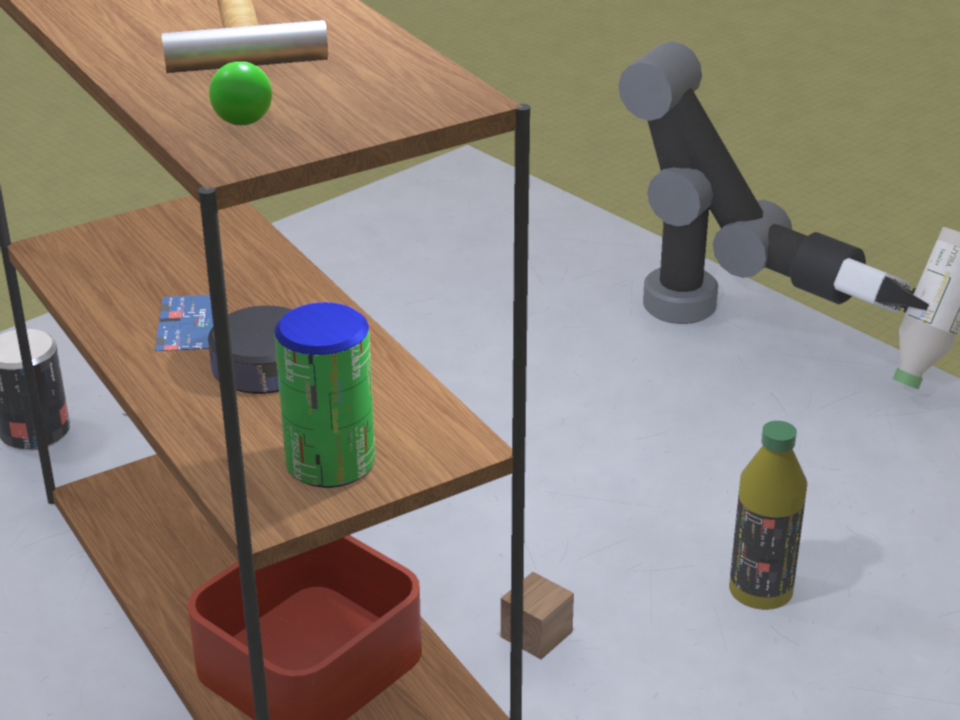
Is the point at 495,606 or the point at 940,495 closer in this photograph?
the point at 495,606

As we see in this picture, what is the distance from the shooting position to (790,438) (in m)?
1.43

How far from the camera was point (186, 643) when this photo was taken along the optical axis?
146.2 centimetres

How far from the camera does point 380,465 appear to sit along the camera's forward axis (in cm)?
121.3

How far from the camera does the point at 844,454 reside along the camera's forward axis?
5.646 feet

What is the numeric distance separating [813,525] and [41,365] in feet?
2.61

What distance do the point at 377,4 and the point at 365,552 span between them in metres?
3.34

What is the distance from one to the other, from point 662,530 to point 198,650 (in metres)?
0.48

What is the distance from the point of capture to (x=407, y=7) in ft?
14.95

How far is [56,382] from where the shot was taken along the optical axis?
5.614 ft

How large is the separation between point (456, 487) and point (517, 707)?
0.25 metres

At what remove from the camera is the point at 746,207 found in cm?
187.0

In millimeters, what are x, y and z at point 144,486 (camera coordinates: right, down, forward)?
(-337, 127, 1654)

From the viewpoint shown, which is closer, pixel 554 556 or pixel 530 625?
pixel 530 625

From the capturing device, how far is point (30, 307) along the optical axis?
321.8cm

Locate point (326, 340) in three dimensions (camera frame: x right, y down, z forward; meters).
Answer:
(-0.105, -0.013, 1.130)

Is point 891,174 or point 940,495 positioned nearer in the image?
point 940,495
